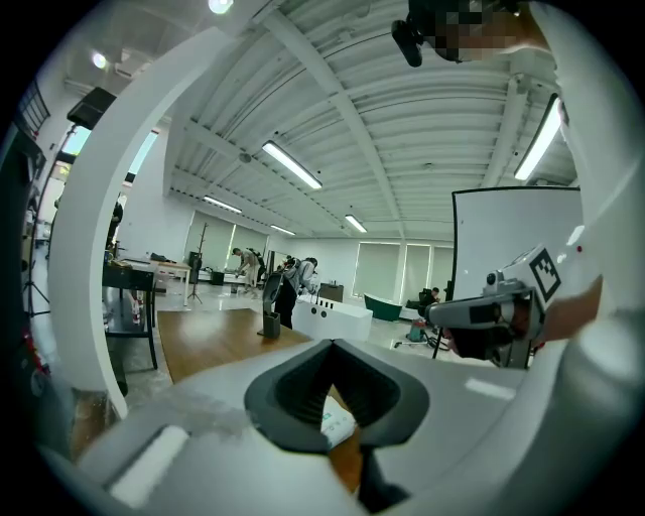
distance camera to point (x=409, y=246) ... 4.33 m
measured depth of point (x=407, y=175) ... 2.13 m
shallower of point (x=291, y=221) and point (x=223, y=318) ... point (x=223, y=318)
nearest pick (point (x=334, y=328), point (x=328, y=251)) ... point (x=334, y=328)
depth to point (x=354, y=298) ... 4.52 m
